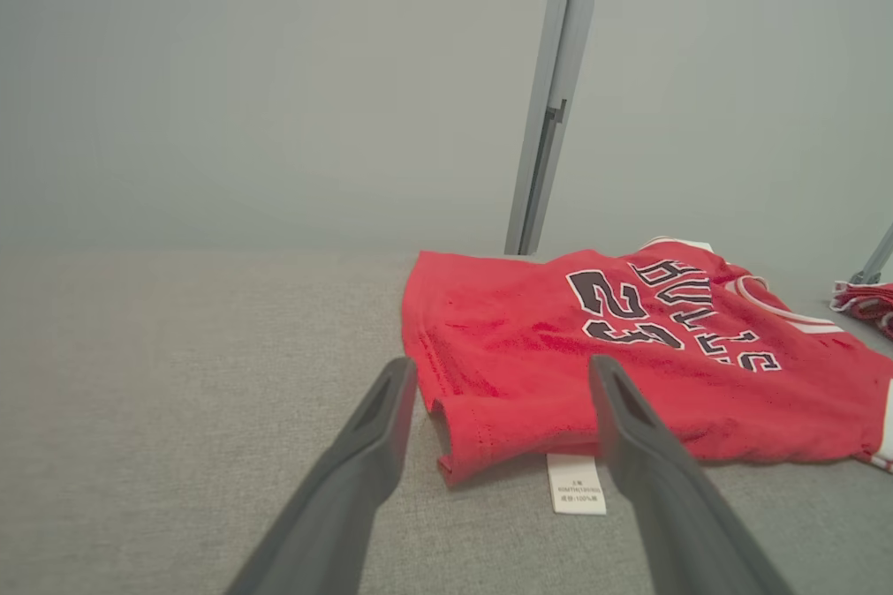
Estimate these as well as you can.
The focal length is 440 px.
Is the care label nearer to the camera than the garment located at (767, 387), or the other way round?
care label
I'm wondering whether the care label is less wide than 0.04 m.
Yep
